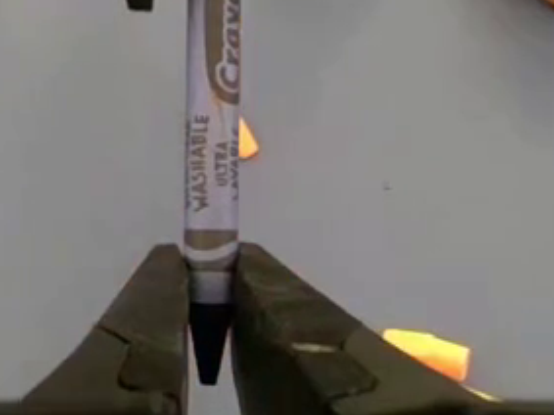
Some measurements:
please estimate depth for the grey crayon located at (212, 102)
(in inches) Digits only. 3.8
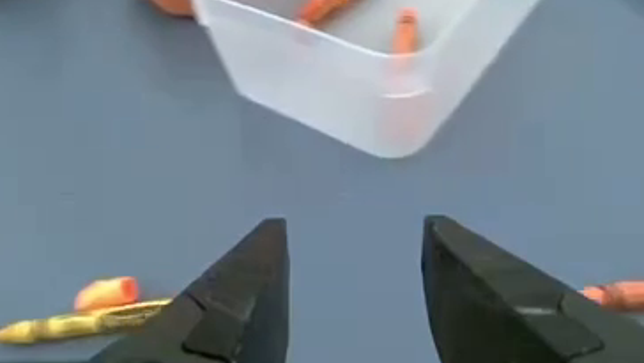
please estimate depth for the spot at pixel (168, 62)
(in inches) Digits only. 12.8
